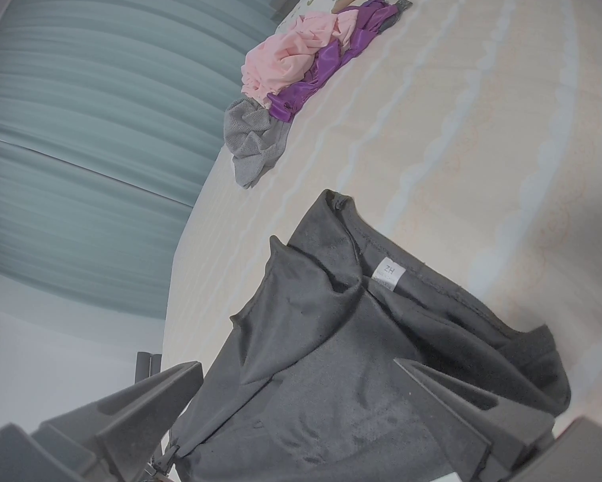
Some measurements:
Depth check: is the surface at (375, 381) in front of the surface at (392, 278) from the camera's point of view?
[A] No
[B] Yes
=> [B] Yes
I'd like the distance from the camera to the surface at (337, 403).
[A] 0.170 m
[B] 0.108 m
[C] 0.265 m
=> [B] 0.108 m
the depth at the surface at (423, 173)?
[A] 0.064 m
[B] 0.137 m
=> [B] 0.137 m
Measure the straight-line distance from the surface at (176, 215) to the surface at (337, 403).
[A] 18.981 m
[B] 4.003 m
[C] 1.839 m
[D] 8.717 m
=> [C] 1.839 m
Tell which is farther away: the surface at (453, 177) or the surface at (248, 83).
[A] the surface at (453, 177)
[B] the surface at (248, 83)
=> [B] the surface at (248, 83)
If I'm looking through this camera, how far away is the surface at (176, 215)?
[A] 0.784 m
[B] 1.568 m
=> [B] 1.568 m
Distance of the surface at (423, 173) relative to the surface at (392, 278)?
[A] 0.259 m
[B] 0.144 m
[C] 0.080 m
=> [C] 0.080 m
